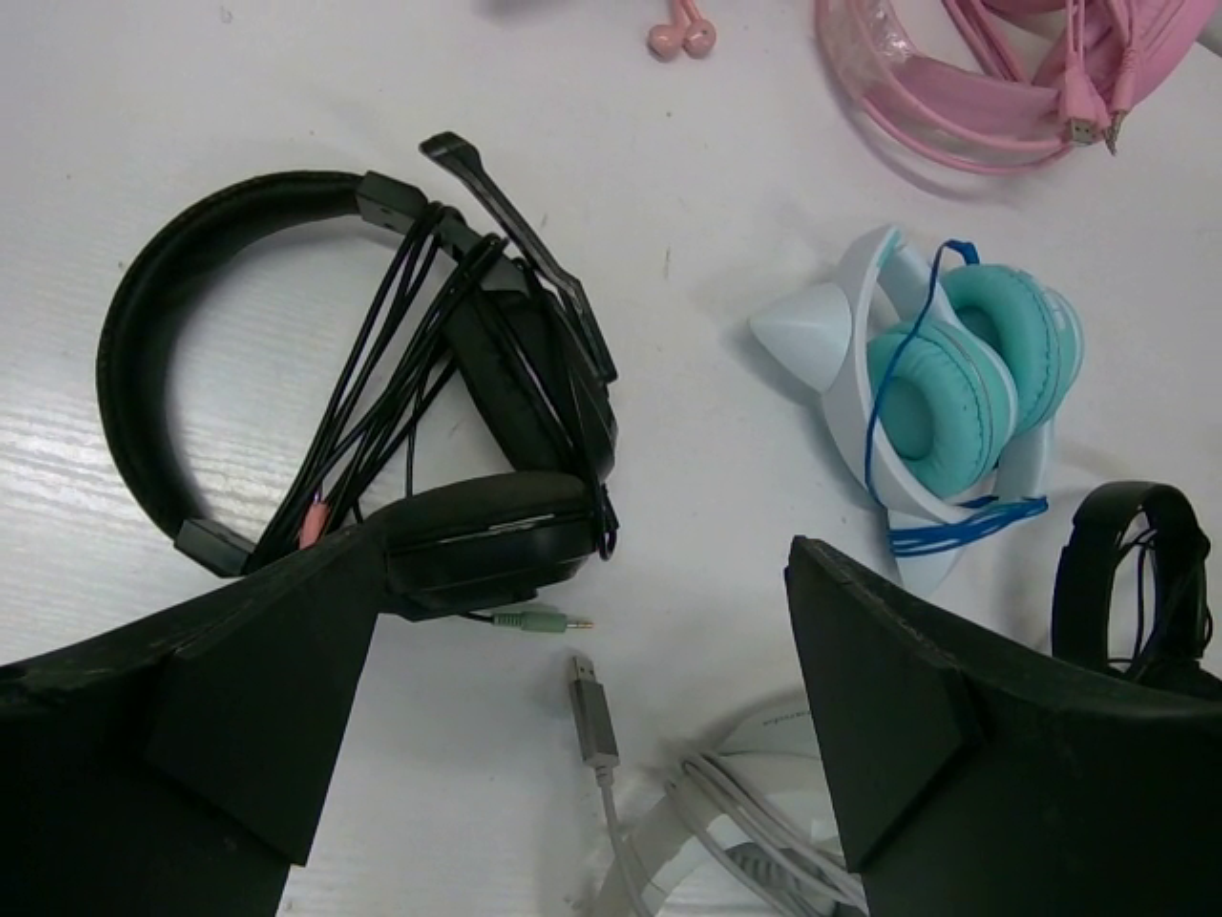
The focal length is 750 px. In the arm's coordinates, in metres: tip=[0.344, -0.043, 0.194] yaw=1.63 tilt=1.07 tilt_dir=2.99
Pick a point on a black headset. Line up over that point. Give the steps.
Black headset: at (478, 543)
Going straight down, the gripper lands at: (468, 560)
Offset right in the picture ≈ 0.002 m
Offset up in the picture ≈ 0.006 m
Picture right, in the arm's axes = (cos(yaw), sin(yaw)) = (cos(1.63), sin(1.63)) = (-0.059, 0.998)
Picture up, in the arm's axes = (-sin(yaw), cos(yaw)) = (-0.998, -0.059)
Move = offset right * picture right + offset up * picture up = 0.002 * (-0.059, 0.998) + 0.006 * (-0.998, -0.059) = (-0.006, 0.002) m
Target = tip + move = (0.344, -0.043) + (-0.006, 0.002) = (0.338, -0.041) m
Length of the move = sqrt((-0.006)^2 + 0.002^2) = 0.006 m
Lined up before the move (within 0.02 m)? 0.006 < 0.02, so yes
